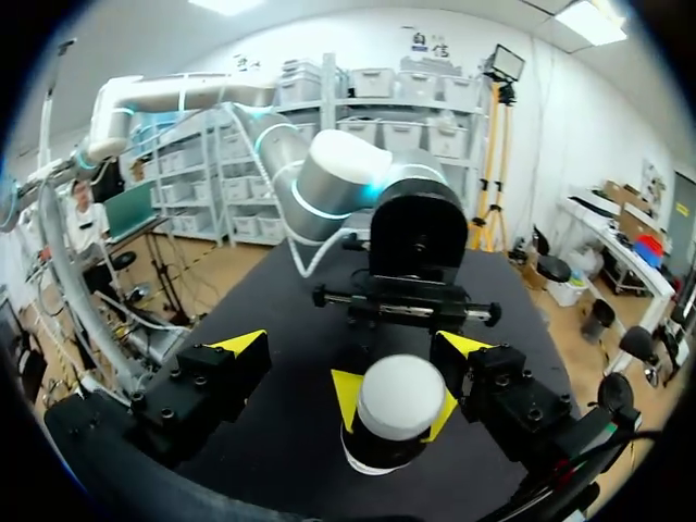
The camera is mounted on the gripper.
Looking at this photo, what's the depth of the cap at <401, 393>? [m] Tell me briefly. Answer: Looks like 0.083 meters.
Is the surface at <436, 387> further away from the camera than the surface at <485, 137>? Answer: no
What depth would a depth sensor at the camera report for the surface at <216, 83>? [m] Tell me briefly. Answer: Somewhere near 0.339 meters.
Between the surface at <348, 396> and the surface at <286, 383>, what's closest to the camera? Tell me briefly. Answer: The surface at <348, 396> is closest.
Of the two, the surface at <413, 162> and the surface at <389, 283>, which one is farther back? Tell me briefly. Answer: I'd go with the surface at <413, 162>.
